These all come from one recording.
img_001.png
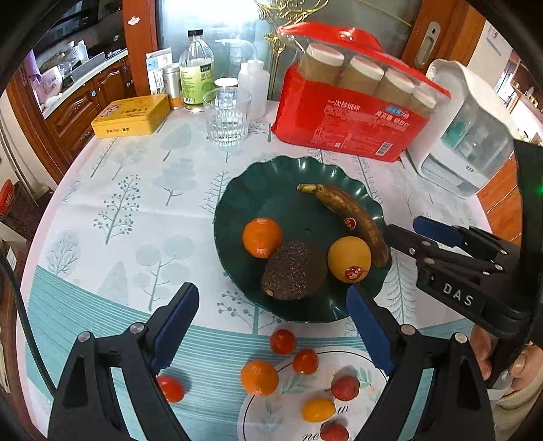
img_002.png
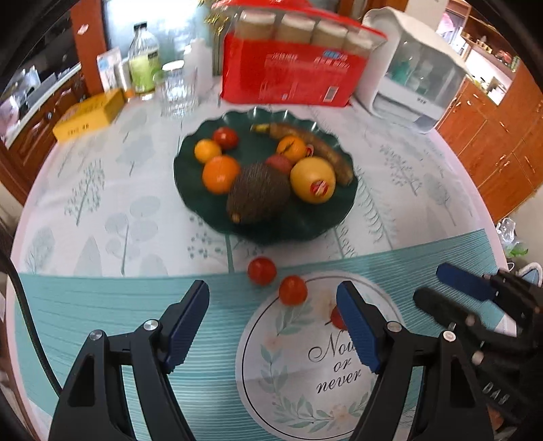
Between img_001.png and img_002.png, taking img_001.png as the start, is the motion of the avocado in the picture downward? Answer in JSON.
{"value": "no"}
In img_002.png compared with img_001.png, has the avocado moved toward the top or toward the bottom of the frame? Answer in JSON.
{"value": "toward the top"}
